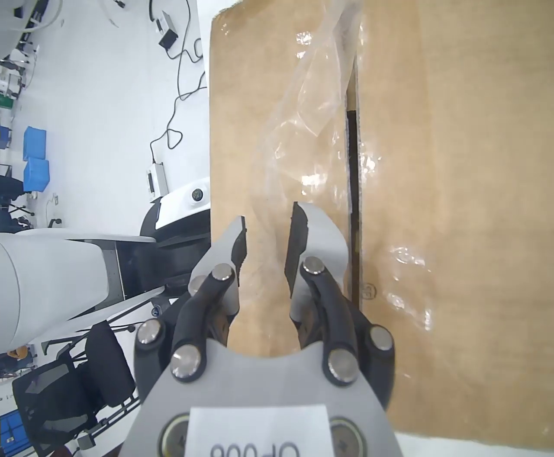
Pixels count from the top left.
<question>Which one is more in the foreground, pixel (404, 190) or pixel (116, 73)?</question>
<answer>pixel (404, 190)</answer>
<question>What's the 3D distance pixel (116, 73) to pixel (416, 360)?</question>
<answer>~248.7 cm</answer>
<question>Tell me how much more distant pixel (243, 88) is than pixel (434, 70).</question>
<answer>~5.9 cm</answer>
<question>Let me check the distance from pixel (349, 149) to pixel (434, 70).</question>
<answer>~6.7 cm</answer>
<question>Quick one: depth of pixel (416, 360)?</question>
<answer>~11.6 cm</answer>
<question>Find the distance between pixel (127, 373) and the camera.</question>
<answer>~97.3 cm</answer>
